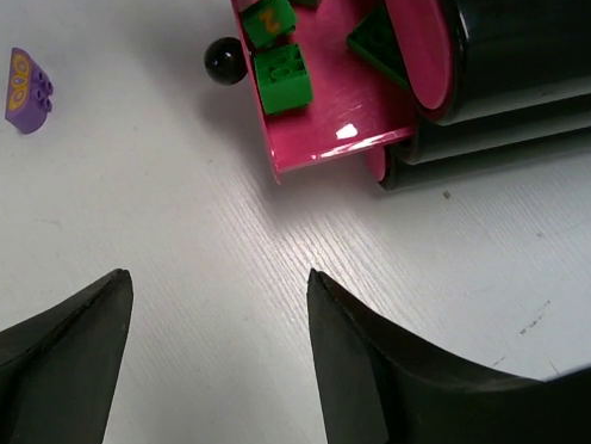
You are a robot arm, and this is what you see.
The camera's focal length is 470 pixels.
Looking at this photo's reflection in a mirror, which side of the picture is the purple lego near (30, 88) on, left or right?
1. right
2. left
1. right
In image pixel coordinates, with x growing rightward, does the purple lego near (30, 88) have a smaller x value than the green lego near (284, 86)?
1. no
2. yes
2. yes
